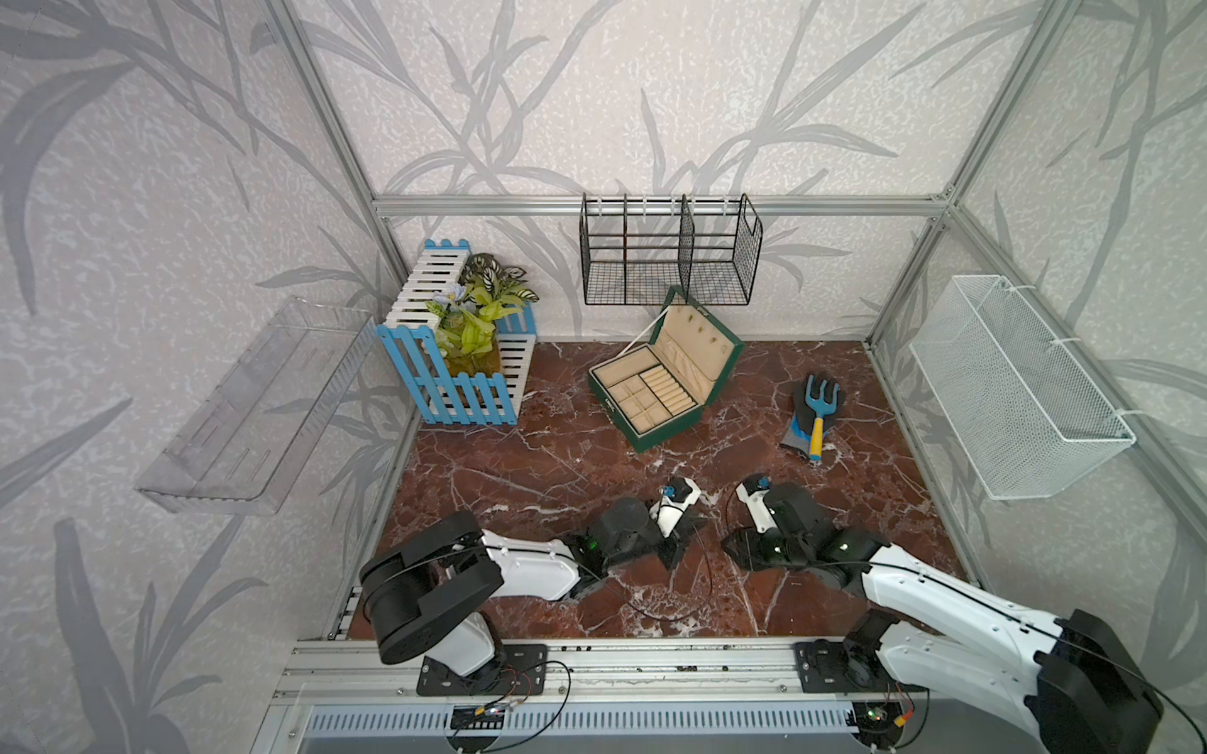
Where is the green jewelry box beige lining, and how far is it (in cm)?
(651, 391), 105.2 cm
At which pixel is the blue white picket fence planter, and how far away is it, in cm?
(409, 333), 86.4 cm
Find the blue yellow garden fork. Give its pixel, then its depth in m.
(821, 405), 1.073 m
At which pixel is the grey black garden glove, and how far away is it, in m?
(796, 440), 1.030 m
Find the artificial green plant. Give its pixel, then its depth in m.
(466, 314), 0.899 m
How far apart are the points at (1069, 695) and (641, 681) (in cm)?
54.6
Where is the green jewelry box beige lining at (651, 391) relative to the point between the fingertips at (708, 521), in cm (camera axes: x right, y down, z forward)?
-8.8, -21.8, 25.5
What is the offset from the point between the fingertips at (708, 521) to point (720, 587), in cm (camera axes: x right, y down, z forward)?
2.8, 13.2, 4.0
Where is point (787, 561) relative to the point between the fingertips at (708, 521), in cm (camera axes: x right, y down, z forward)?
10.4, 2.9, -9.9
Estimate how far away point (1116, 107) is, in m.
0.651
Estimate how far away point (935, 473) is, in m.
1.032
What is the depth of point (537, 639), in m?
0.790
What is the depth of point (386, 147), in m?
0.890
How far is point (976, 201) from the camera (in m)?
0.919
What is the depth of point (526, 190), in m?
0.962
